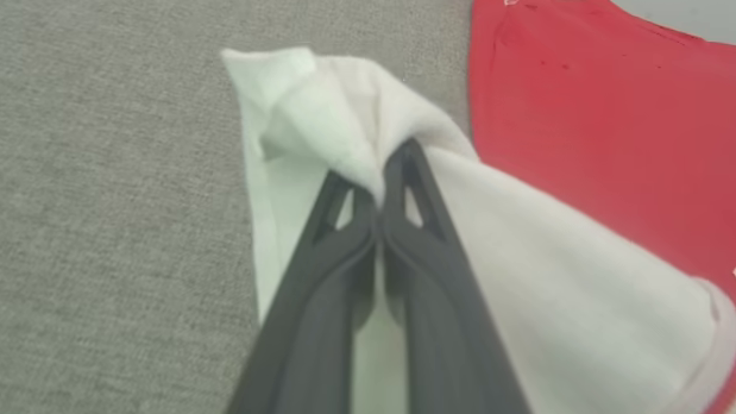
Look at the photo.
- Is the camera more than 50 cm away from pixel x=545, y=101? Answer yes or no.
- No
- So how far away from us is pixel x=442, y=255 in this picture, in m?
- The camera is 0.075 m from pixel x=442, y=255.
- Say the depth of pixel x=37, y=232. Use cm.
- 16.0 cm from the camera.
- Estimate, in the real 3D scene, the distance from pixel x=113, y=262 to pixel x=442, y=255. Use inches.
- 4.5 in
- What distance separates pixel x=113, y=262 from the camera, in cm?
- Approximately 16.1 cm.
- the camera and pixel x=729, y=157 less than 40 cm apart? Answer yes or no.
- Yes
